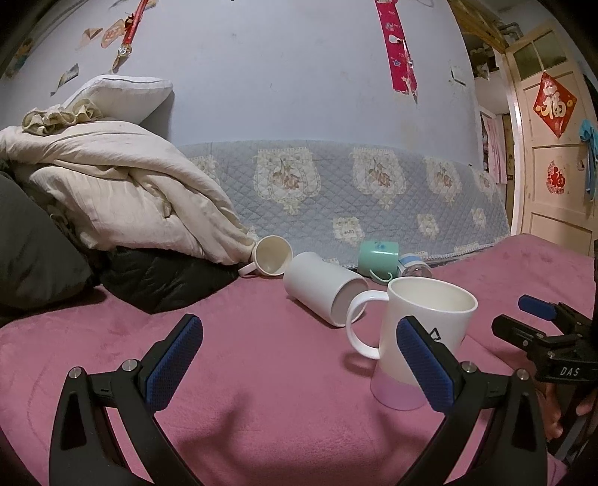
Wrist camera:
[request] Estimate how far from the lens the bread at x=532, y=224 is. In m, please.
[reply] not in the image
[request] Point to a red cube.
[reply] can't see any red cube
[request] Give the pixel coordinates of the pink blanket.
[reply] x=262, y=374
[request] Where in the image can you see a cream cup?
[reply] x=269, y=256
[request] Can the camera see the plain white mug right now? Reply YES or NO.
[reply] YES
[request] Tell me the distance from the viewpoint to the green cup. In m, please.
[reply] 0.479 m
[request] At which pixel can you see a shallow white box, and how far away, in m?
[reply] shallow white box not found
